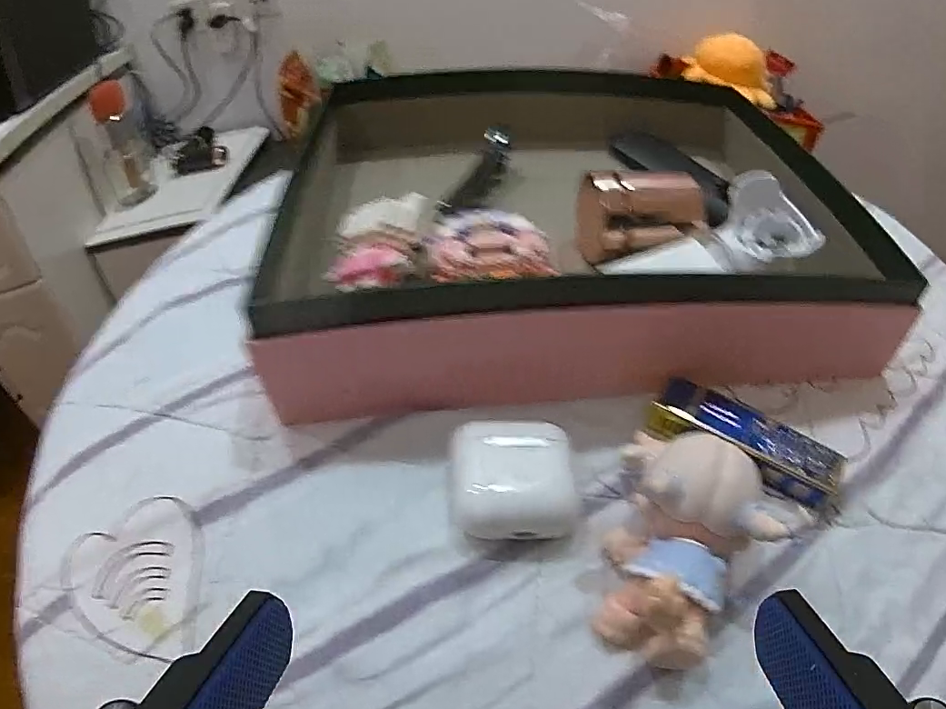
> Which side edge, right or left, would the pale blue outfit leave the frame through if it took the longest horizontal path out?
left
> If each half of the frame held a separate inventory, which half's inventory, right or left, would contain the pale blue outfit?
right
